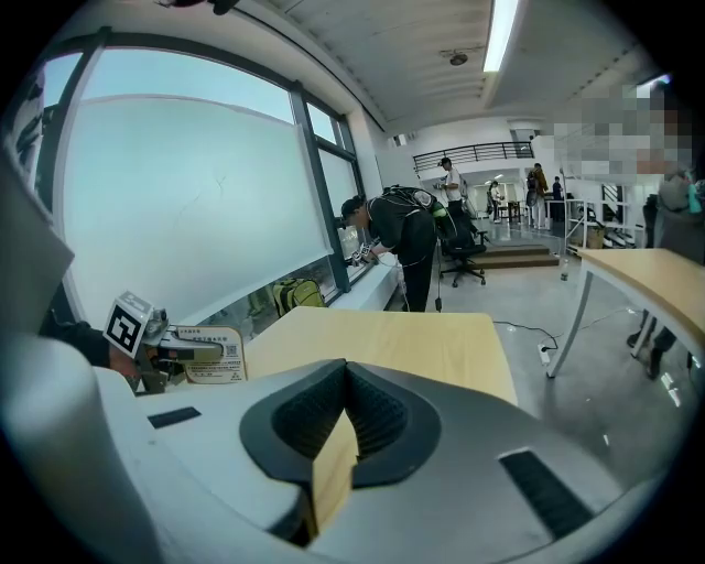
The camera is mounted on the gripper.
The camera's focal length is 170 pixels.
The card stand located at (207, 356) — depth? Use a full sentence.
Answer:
The camera is separated from the card stand located at (207, 356) by 19.9 centimeters.
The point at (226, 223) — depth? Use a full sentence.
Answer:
The camera is separated from the point at (226, 223) by 75.9 centimeters.
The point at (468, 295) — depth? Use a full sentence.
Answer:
The camera is separated from the point at (468, 295) by 166.8 centimeters.
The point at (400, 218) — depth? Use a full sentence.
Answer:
The camera is separated from the point at (400, 218) by 119.4 centimeters.
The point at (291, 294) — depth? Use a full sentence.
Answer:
The camera is separated from the point at (291, 294) by 85.4 centimeters.
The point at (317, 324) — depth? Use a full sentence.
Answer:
The camera is separated from the point at (317, 324) by 47.4 centimeters.
